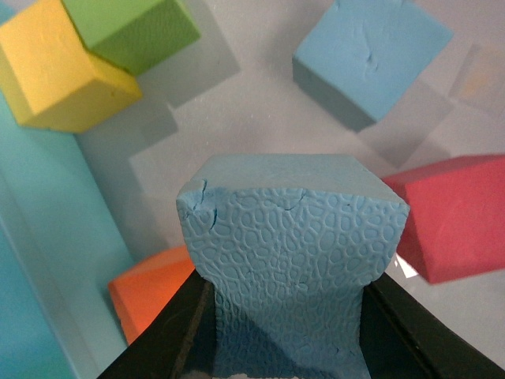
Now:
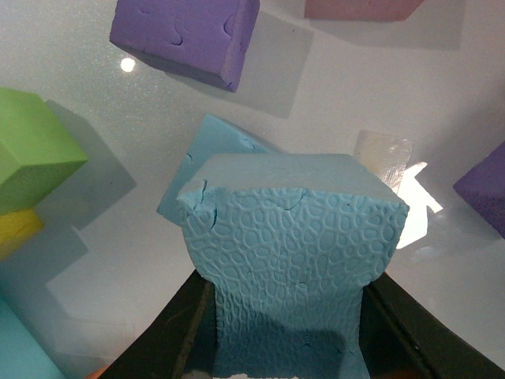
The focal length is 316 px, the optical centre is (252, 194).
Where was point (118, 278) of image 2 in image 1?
[202, 161]
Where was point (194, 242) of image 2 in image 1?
moved
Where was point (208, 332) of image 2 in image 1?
on the gripper
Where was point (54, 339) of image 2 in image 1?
[125, 216]
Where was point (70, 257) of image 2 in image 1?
[159, 134]
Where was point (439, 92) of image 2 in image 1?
out of view
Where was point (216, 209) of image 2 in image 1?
moved
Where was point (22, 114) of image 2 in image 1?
out of view
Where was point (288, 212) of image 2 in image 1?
moved
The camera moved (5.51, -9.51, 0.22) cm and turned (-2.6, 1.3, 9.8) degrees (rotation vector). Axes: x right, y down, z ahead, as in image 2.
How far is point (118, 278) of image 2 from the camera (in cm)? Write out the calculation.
Match in image 1: (202, 161)
Lens distortion: small
Without the rotation = (202, 161) rotated by (2.6, -1.3, -9.8) degrees = (188, 156)
Disparity in y = 156 - 278 = -122 px
Pixels from centre = 156 - 194 = -38 px
Depth = (focal length · move down - pixels from centre · move ahead) / disparity = (316 · (-9.51) - (-38) · 0.22) / (-122) = (-3005.16 - (-8.36)) / (-122) = -2996.8 / (-122) = 24.6 cm
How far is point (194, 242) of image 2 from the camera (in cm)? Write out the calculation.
Match in image 1: it moved, so can't triangulate
Depth ≈ 7.9 cm
